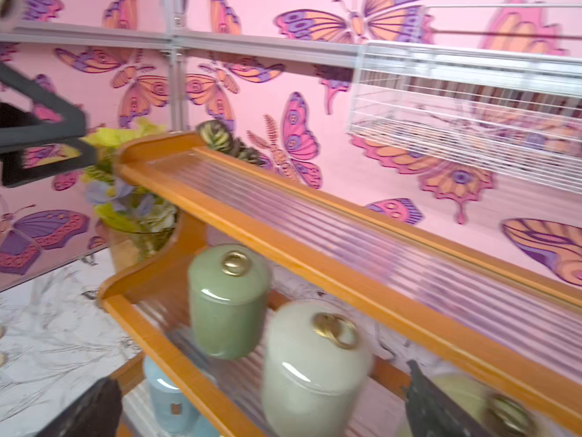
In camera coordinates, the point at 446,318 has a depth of 0.163 m.
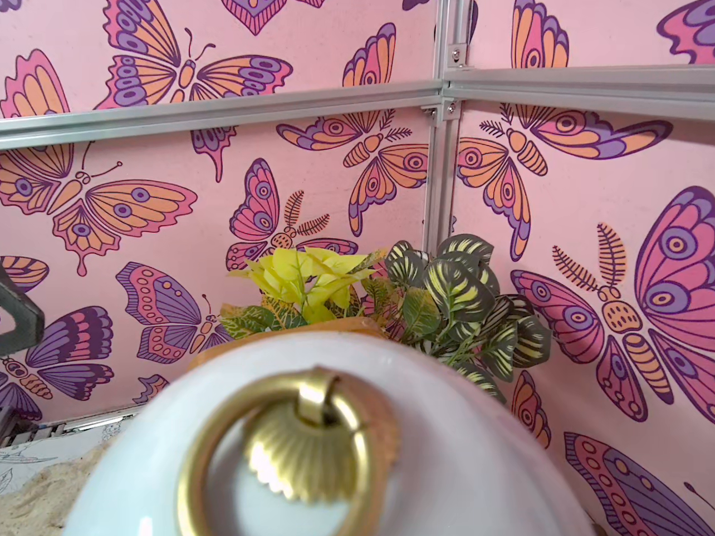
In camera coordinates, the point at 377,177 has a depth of 0.604 m.
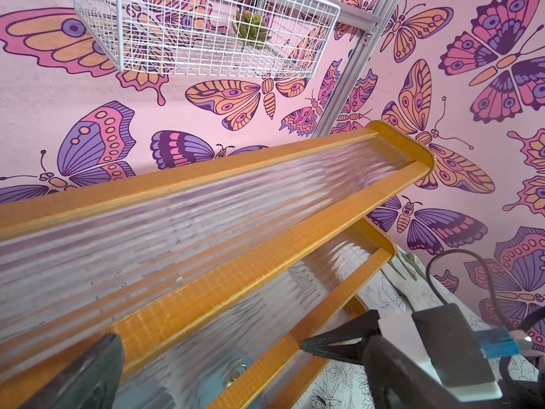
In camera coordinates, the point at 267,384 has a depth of 0.231 m.
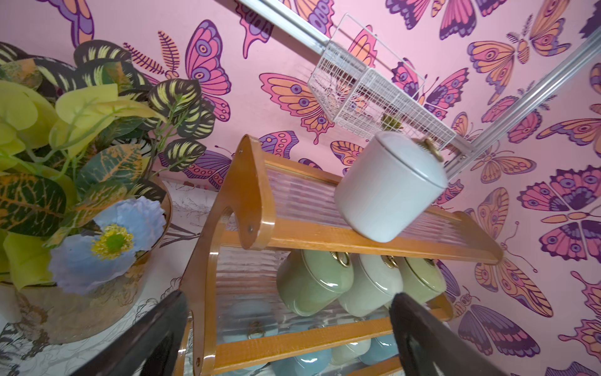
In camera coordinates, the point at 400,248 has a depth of 0.223 m.
